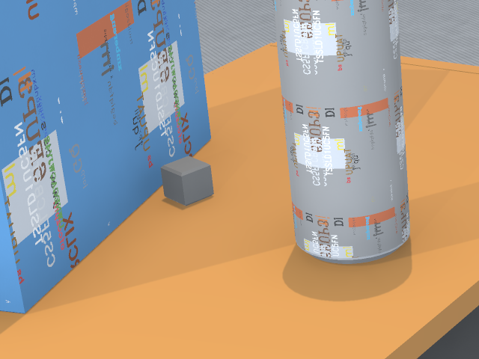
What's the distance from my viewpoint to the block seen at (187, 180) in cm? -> 67.1 centimetres
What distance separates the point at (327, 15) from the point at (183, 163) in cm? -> 15.8 centimetres
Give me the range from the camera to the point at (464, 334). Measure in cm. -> 76.7 centimetres
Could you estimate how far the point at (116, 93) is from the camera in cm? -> 65.0 centimetres
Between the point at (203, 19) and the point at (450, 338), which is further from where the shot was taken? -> the point at (203, 19)
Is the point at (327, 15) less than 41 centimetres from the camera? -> nope
